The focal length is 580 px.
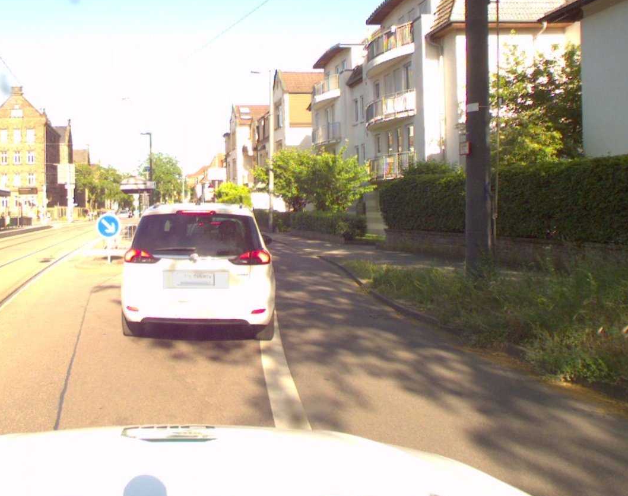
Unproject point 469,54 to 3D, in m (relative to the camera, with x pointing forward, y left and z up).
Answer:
(9.40, -2.20, 2.90)

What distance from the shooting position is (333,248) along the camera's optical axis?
22.0 m

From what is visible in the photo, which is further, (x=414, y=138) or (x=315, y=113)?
(x=315, y=113)

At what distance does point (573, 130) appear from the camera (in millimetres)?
21429

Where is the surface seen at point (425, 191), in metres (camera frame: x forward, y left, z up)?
(17.61, -2.89, 1.63)

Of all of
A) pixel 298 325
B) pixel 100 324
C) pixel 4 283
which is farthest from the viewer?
pixel 4 283

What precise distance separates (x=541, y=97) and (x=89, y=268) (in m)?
15.7

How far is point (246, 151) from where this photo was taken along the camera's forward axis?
64414 mm

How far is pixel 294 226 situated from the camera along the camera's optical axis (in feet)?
103

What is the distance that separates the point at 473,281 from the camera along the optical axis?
8477mm

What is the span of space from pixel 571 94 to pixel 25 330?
66.4ft

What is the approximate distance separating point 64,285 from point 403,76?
2124 cm

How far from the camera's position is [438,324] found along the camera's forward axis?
8.33m

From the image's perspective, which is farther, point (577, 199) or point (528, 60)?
point (528, 60)

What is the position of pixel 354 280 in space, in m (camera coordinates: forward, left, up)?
(13.44, -0.73, -0.67)

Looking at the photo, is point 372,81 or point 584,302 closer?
point 584,302

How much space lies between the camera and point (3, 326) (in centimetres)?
693

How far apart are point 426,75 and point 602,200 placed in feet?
52.8

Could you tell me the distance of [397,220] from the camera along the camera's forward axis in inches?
773

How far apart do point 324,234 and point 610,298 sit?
19719 millimetres

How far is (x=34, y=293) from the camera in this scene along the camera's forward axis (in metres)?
9.86

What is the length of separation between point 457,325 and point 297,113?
44.5 meters

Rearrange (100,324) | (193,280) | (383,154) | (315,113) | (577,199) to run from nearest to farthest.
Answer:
(193,280) < (100,324) < (577,199) < (383,154) < (315,113)
